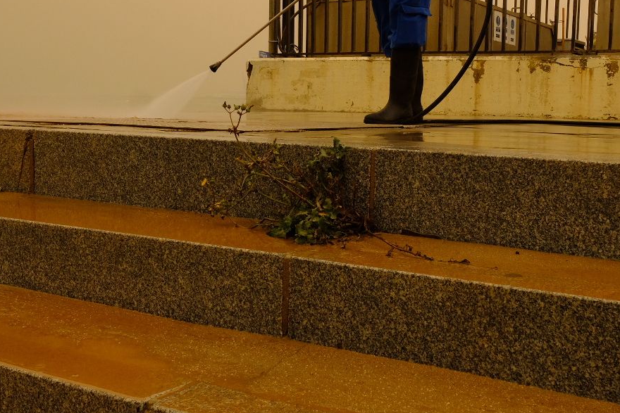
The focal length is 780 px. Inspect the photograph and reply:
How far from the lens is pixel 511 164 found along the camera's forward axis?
88.2 inches

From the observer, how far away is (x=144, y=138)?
3166 mm

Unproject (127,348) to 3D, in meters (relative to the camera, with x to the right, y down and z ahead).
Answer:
(-0.49, 0.38, 2.18)

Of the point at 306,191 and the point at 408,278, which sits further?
the point at 306,191

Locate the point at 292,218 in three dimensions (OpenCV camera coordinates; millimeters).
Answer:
(-51, 37, 2498)

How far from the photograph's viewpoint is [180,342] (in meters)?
2.23

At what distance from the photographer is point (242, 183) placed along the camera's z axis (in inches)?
111

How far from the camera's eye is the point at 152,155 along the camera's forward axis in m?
3.14

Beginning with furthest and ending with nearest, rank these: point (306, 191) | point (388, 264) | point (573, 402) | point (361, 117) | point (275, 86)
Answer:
point (275, 86)
point (361, 117)
point (306, 191)
point (388, 264)
point (573, 402)

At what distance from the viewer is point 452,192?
2.38 meters

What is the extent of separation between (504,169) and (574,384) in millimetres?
731

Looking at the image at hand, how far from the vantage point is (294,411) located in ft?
5.52

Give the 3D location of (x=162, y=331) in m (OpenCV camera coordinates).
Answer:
(-0.42, 0.36, 2.33)

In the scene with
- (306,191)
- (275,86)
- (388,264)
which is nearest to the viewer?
(388,264)

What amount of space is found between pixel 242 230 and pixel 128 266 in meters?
0.37

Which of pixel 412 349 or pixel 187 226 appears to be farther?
pixel 187 226

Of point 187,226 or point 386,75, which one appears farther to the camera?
point 386,75

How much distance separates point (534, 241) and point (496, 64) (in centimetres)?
361

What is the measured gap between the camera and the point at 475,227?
235 cm

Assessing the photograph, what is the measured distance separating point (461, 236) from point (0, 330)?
1396 mm

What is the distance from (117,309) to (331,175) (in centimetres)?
81

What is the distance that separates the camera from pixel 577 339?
1.71 m

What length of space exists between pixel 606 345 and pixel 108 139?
2.28 meters
